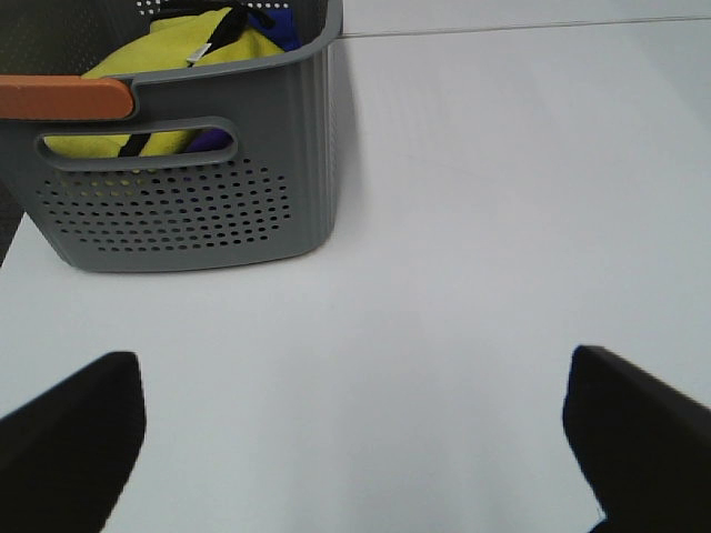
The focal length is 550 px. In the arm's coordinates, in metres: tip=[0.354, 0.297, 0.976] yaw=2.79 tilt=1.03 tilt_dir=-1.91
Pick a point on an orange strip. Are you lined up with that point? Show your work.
Orange strip: at (61, 99)
Going straight down, the gripper lands: below the image
Offset right in the image ≈ -0.149 m
Offset up in the image ≈ 0.183 m
Image right, in the arm's axes = (cos(yaw), sin(yaw)) = (cos(2.79), sin(2.79)) = (-0.939, 0.344)
Image up, in the arm's axes = (-sin(yaw), cos(yaw)) = (-0.344, -0.939)
Move = offset right · image right + offset up · image up = -0.149 · (-0.939, 0.344) + 0.183 · (-0.344, -0.939) = (0.077, -0.223) m
New position = tip + move = (0.354, 0.297) + (0.077, -0.223) = (0.431, 0.074) m
Length of the move = √(0.077² + (-0.223)²) = 0.236 m
Lined up (within 0.02 m)? 0.236 ≥ 0.02, so no
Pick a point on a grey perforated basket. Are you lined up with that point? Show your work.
Grey perforated basket: at (190, 200)
Going straight down, the gripper lands: below the image
Offset right in the image ≈ -0.109 m
Offset up in the image ≈ 0.198 m
Image right, in the arm's axes = (cos(yaw), sin(yaw)) = (cos(2.79), sin(2.79)) = (-0.939, 0.344)
Image up, in the arm's axes = (-sin(yaw), cos(yaw)) = (-0.344, -0.939)
Move = offset right · image right + offset up · image up = -0.109 · (-0.939, 0.344) + 0.198 · (-0.344, -0.939) = (0.034, -0.223) m
New position = tip + move = (0.354, 0.297) + (0.034, -0.223) = (0.388, 0.074) m
Length of the move = √(0.034² + (-0.223)²) = 0.226 m
Lined up (within 0.02 m)? 0.226 ≥ 0.02, so no
